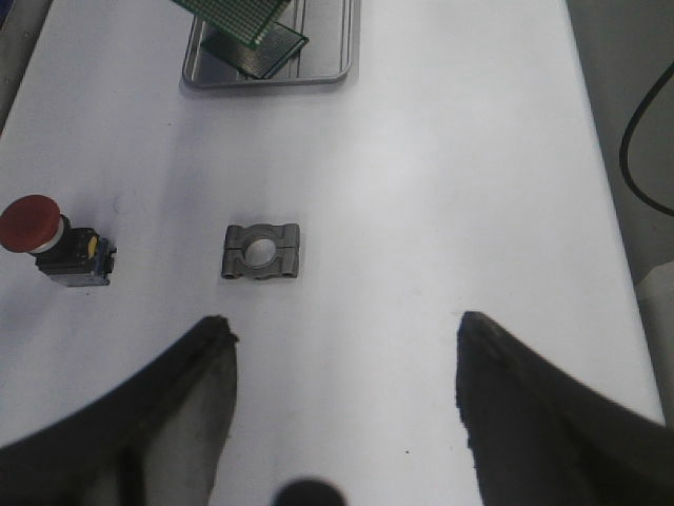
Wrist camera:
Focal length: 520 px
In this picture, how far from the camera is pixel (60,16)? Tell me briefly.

I'd say 493 millimeters.

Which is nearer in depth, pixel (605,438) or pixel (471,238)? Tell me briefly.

Pixel (605,438) is closest.

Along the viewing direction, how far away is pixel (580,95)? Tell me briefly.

The camera is 400 millimeters from pixel (580,95).

